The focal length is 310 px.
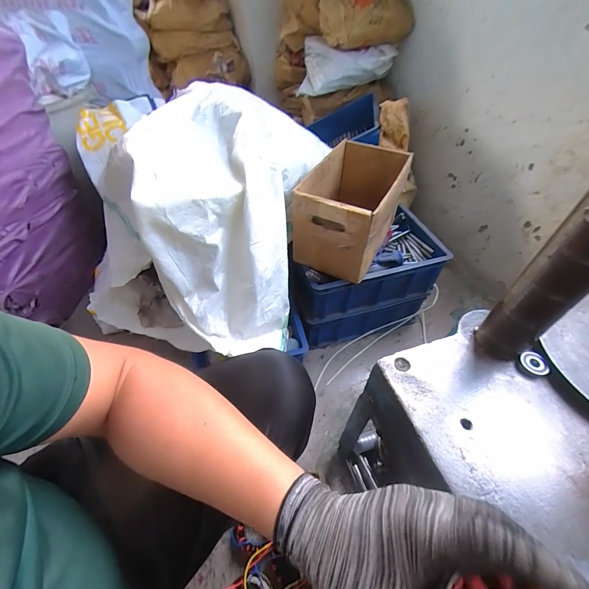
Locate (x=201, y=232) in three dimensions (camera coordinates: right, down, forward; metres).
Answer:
(-0.180, -0.120, 0.591)

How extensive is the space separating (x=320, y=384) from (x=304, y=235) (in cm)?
43.3

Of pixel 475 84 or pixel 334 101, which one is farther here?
pixel 334 101

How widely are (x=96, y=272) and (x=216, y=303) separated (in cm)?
64.9

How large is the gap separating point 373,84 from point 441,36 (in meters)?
0.275

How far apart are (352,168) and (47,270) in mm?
940

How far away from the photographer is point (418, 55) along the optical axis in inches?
46.16

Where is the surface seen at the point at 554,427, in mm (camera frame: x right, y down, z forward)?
(323, 165, 379)

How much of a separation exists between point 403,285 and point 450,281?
0.452 meters

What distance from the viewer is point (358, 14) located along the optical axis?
3.576 ft

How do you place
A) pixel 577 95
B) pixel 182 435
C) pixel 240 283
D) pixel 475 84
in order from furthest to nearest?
pixel 475 84 > pixel 577 95 > pixel 240 283 > pixel 182 435

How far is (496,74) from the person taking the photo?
0.924 meters

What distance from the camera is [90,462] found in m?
0.364

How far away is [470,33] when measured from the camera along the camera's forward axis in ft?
3.200

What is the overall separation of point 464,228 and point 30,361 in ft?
4.319

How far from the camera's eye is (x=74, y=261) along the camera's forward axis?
3.296 ft

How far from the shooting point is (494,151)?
3.255 feet

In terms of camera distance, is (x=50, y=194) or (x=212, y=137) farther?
(x=50, y=194)

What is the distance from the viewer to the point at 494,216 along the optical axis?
41.14 inches

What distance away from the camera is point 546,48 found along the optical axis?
0.797 metres

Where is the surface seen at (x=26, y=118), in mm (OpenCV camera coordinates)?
(-698, -458, 797)

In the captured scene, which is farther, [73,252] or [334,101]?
[334,101]

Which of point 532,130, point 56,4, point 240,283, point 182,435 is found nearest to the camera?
point 182,435
